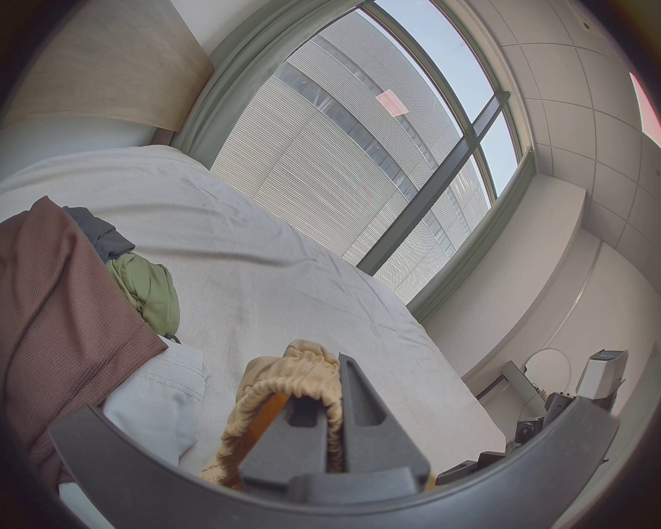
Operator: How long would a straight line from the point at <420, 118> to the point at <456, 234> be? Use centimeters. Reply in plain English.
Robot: The real-world distance between the point at <420, 118> and the point at <456, 234> is approximately 117.2cm.
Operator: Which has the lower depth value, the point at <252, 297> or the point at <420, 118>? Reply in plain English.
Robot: In the depth comparison of the point at <252, 297> and the point at <420, 118>, the closer one is the point at <252, 297>.
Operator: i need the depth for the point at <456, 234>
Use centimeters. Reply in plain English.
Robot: The point at <456, 234> lies at roughly 161.6cm from the camera.
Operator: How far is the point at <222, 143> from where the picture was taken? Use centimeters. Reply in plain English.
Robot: By my estimate, the point at <222, 143> is 74.2cm from the camera.
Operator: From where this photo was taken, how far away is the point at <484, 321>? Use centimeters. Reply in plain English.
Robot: In this image, the depth of the point at <484, 321> is roughly 144.1cm.
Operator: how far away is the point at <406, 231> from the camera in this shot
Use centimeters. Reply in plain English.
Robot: The distance from the camera to the point at <406, 231> is 136.0cm.
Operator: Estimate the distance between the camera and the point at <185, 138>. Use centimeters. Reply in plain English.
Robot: The distance between the lens and the point at <185, 138> is 63.7cm.
